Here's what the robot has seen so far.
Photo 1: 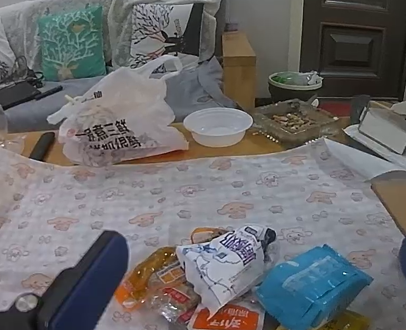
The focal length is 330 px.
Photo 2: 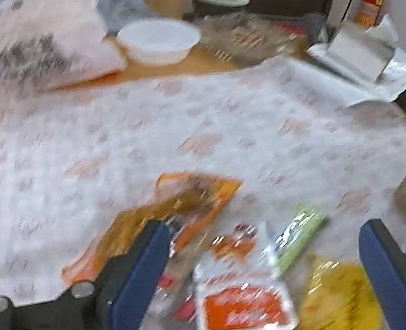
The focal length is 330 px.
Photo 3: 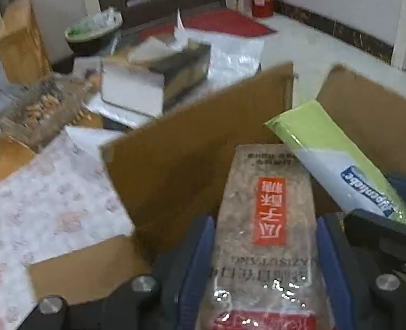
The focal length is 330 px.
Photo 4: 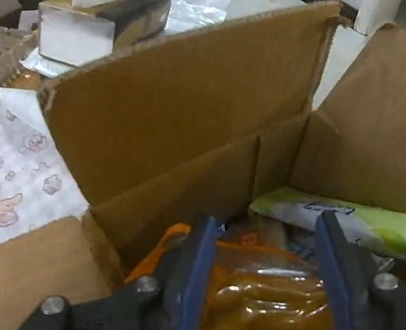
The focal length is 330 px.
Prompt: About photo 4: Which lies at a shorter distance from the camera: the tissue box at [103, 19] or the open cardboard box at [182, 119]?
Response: The open cardboard box.

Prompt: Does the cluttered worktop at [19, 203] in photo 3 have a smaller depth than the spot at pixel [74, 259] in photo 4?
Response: No.

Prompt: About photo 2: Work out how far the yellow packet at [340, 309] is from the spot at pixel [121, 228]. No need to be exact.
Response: ~19 cm.

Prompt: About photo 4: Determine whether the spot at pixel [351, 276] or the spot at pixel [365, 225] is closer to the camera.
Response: The spot at pixel [351, 276].

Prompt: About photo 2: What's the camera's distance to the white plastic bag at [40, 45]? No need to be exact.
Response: ~35 cm.

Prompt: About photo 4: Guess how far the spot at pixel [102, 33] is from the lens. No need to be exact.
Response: ~28 cm.

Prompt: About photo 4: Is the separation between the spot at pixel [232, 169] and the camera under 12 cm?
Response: No.

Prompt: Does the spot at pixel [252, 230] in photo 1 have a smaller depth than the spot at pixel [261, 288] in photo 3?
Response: No.

